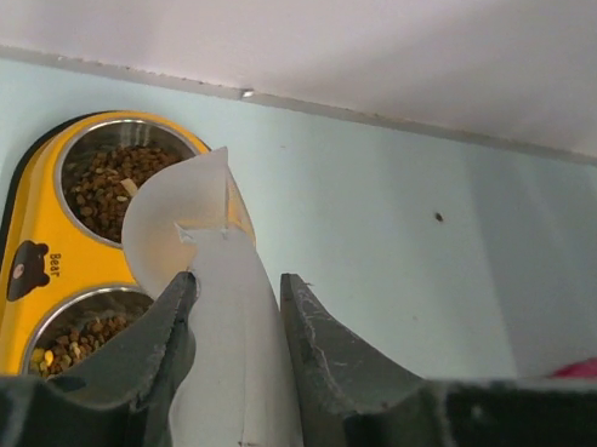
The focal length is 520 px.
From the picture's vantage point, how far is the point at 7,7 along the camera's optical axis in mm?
483

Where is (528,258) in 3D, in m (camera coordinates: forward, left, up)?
(0.664, -0.279, -0.043)

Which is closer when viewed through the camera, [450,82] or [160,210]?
[160,210]

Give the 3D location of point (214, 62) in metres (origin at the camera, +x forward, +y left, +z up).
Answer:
(0.576, 0.095, 0.181)

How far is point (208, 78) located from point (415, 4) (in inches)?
9.33

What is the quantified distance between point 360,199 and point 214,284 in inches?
19.01

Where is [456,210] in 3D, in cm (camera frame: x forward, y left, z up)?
(65.6, -19.1, 1.6)

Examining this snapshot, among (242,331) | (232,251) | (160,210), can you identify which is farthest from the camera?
(160,210)

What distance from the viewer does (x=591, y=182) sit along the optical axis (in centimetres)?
78.2

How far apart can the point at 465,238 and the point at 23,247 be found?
1.581ft

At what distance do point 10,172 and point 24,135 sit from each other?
46mm

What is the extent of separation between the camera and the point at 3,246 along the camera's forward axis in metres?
0.431

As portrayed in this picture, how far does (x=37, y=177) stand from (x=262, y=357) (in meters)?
0.399

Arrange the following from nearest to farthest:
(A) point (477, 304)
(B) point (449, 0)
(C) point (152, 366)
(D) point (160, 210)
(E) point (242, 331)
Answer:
(C) point (152, 366) < (E) point (242, 331) < (D) point (160, 210) < (B) point (449, 0) < (A) point (477, 304)

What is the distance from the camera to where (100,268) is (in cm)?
41.2

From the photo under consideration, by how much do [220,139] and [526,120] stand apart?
0.422m

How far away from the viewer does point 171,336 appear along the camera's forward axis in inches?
3.72

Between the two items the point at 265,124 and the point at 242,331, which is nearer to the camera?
the point at 242,331

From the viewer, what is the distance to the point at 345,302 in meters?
0.539

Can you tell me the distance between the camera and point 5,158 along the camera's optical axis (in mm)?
469

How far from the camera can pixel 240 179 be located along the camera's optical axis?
21.97 inches

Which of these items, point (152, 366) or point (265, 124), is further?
point (265, 124)

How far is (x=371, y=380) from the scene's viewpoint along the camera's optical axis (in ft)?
0.248
